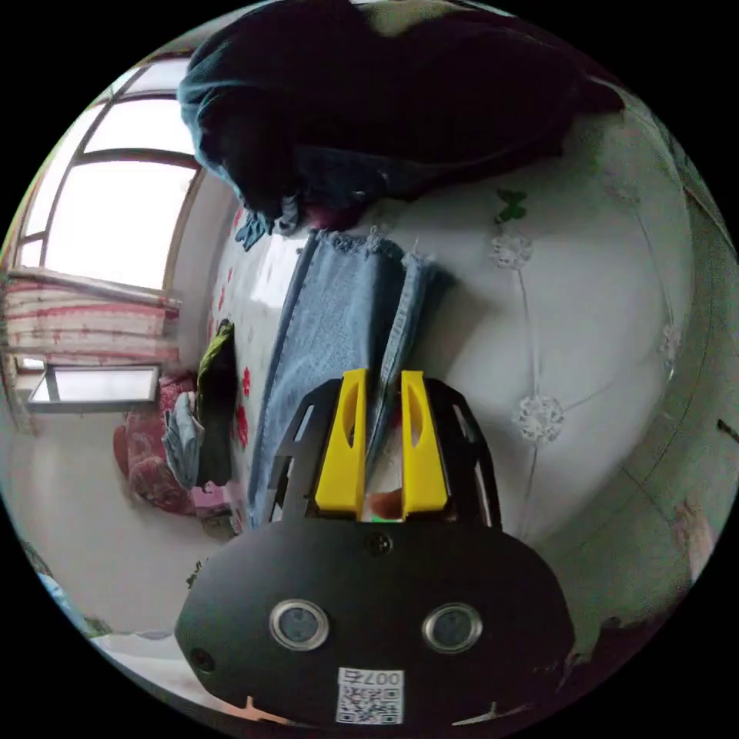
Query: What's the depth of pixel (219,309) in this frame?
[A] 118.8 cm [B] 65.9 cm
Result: [A] 118.8 cm
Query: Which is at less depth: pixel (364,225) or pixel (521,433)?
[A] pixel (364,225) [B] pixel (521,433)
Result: [B] pixel (521,433)
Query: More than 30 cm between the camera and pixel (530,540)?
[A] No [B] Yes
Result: [A] No
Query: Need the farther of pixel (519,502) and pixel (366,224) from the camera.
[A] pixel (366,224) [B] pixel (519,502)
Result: [A] pixel (366,224)
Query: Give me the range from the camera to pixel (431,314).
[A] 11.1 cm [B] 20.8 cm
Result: [B] 20.8 cm
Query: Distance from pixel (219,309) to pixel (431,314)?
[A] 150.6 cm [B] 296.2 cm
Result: [A] 150.6 cm
